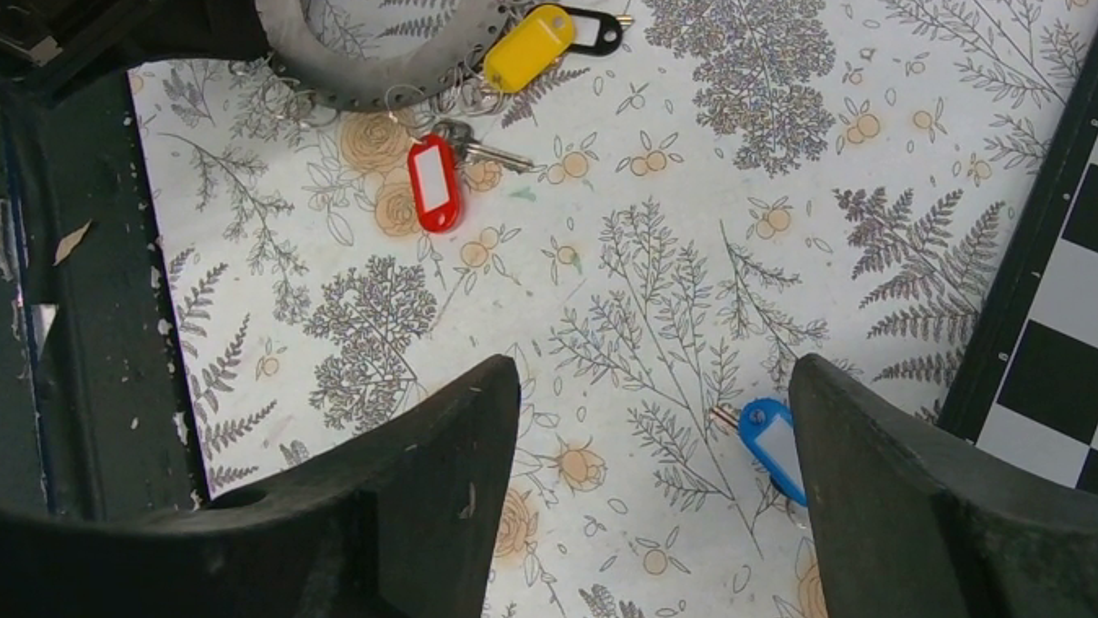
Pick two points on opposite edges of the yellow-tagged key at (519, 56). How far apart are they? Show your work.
True span ~ 4.9 cm
Endpoints: (490, 83), (567, 13)
Span in pixels = sqrt((567 - 490)**2 + (83 - 13)**2) = 104 px
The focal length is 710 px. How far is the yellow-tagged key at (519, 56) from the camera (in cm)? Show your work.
Depth = focal length * true span / span in pixels = 710 * 4.9 / 104 = 33.5 cm
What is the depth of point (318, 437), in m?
0.299
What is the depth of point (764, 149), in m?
0.316
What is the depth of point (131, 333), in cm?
31.8
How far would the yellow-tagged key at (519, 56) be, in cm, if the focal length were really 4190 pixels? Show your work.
Depth = focal length * true span / span in pixels = 4190 * 4.9 / 104 = 197.4 cm
